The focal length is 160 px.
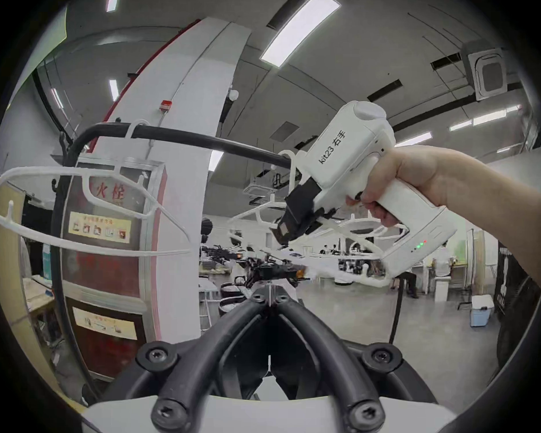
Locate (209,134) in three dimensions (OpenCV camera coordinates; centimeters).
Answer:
(-50.8, -68.5, 120.0)

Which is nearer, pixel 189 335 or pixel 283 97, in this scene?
pixel 189 335

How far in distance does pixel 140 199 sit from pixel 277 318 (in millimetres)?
950

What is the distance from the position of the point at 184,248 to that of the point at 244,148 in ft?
3.189

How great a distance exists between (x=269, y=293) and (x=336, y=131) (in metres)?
0.177

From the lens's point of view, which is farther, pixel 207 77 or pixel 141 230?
pixel 207 77

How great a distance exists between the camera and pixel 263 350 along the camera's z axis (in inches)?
3.00

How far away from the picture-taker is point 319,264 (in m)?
0.846

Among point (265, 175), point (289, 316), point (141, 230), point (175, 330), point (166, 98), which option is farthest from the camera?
point (265, 175)

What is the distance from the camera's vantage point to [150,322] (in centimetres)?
61.1

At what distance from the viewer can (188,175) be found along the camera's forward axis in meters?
1.077

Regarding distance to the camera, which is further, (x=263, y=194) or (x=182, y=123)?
(x=263, y=194)

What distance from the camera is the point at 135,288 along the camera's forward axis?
615 millimetres

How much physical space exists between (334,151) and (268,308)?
6.61 inches

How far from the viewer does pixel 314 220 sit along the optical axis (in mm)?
220

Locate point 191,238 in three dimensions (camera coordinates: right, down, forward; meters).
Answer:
(-0.537, 0.153, 1.036)

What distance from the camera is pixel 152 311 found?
634 mm

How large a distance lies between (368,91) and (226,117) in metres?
3.928

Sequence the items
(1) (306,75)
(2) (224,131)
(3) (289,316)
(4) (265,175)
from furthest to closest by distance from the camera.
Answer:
(4) (265,175) > (2) (224,131) > (1) (306,75) > (3) (289,316)

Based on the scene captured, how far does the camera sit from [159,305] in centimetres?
82.6

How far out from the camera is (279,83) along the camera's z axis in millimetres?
2820

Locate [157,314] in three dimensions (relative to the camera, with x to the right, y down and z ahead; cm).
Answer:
(-73.5, 64.4, 78.2)

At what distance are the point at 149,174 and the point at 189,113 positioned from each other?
754 millimetres
